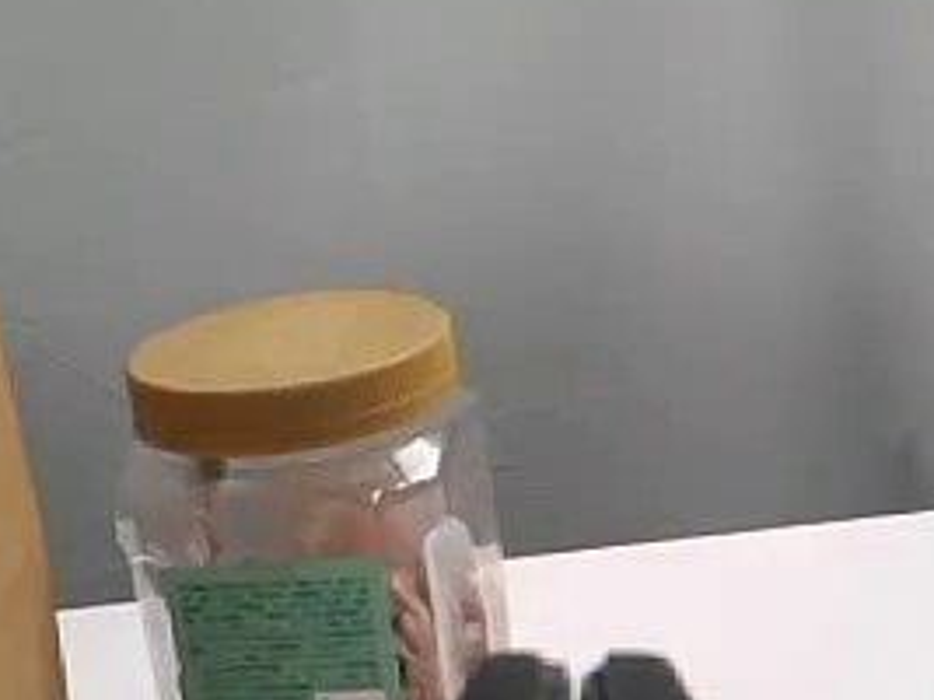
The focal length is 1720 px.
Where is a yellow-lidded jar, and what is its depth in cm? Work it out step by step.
Position in the image: (309, 523)
Edges: (147, 626), (497, 542)
Apparent size = √((497 - 147)² + (626 - 542)²) = 360 px
Physical size ≈ 10.3 cm
Distance from the camera = focal length × physical size / apparent size = 1720 × 10.3 / 360 = 49.2 cm
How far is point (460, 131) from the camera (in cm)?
88.1
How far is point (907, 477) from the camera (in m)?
0.921
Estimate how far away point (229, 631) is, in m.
0.482
